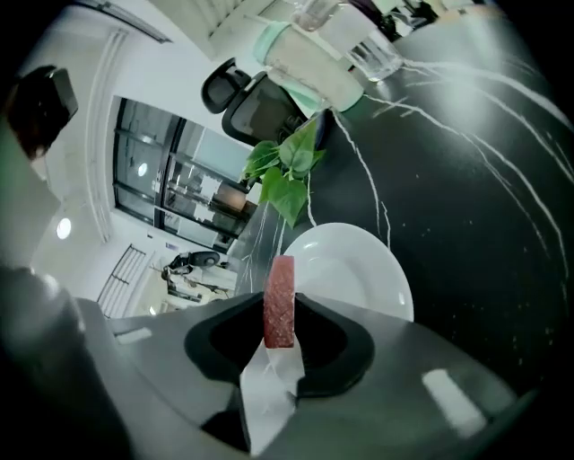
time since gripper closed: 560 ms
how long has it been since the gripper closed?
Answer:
it's been 560 ms since the gripper closed.
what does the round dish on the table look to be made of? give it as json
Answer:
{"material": "ceramic"}
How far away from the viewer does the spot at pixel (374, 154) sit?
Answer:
About 4.5 inches.
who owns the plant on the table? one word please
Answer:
unknown
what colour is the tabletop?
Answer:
black with white veins
